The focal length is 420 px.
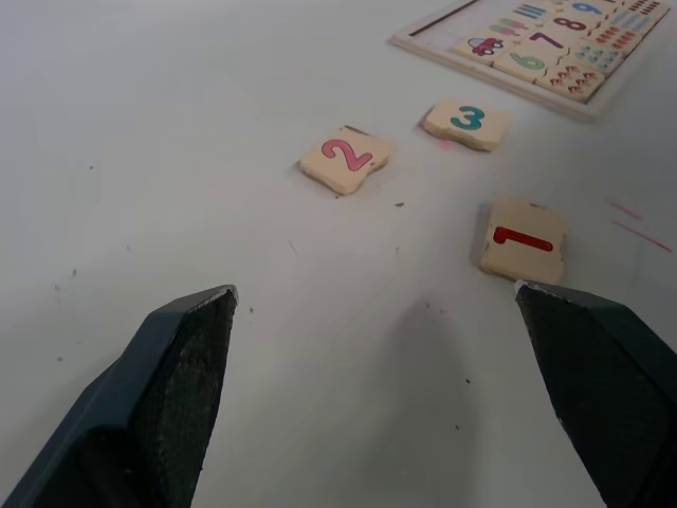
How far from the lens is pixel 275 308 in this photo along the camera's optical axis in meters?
0.130

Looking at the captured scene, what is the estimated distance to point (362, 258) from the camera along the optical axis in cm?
14.5

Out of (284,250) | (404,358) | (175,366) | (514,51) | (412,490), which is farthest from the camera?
(514,51)

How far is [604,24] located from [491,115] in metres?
0.157

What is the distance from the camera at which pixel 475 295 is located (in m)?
0.138

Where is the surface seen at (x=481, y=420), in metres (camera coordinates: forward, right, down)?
(0.111, 0.038, 0.045)

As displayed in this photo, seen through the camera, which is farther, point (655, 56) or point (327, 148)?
point (655, 56)

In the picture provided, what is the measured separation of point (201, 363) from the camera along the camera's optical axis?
0.078 m

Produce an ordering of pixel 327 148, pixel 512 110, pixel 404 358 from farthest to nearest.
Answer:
pixel 512 110 > pixel 327 148 > pixel 404 358

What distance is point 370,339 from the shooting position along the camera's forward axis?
0.410ft

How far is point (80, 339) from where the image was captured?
120 mm

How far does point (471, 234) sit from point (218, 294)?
0.101 metres

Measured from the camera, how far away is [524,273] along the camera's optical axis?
143mm

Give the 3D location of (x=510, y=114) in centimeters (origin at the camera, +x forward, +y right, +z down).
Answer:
(21.0, 8.7, -7.0)

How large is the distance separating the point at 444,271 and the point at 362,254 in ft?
0.095

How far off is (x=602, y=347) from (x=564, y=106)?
18.6 cm

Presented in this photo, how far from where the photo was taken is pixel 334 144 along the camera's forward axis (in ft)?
0.587

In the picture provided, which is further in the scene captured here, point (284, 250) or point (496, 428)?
point (284, 250)

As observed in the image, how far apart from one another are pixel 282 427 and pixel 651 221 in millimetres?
163

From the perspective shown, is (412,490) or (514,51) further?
(514,51)

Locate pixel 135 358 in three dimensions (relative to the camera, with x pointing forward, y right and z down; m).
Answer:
(0.064, -0.032, 0.016)

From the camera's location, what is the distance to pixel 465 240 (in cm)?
15.4

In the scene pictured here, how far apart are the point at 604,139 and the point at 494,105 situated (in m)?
0.055
